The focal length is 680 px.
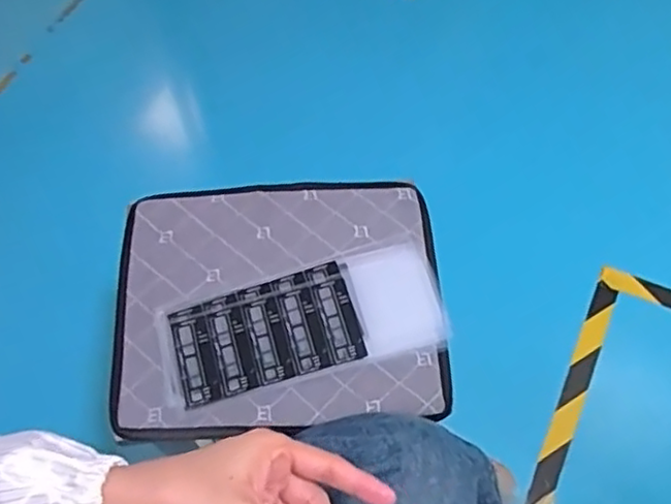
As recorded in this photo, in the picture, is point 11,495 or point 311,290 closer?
point 11,495

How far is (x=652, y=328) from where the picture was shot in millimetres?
1135

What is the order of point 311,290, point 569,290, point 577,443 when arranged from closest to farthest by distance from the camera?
point 311,290 → point 577,443 → point 569,290

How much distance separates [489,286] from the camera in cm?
239.7

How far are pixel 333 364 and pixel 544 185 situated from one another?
1.656 metres

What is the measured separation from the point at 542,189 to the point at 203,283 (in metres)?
1.678

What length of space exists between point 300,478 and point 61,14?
1.464 meters

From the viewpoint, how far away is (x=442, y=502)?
457 mm

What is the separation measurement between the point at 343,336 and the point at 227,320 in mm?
117

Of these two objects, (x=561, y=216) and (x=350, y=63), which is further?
(x=561, y=216)

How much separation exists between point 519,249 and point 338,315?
1.750 metres

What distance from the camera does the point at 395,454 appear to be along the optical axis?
467 mm

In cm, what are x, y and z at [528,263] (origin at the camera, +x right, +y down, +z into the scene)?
(66.5, 4.1, 234.0)

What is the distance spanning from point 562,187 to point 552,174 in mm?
67

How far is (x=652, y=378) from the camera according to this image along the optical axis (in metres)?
1.107

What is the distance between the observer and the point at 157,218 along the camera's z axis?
73.5 centimetres

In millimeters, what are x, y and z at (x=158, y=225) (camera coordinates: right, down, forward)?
(-191, -28, 732)

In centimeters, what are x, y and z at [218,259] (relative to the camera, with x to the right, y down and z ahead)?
(-12.3, 0.8, 71.4)

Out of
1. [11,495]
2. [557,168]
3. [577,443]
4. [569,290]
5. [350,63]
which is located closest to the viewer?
[11,495]

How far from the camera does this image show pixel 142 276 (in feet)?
2.334

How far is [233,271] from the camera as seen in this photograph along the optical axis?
2.311 ft

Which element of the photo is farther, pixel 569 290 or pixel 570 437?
pixel 569 290

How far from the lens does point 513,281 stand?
2.407 meters
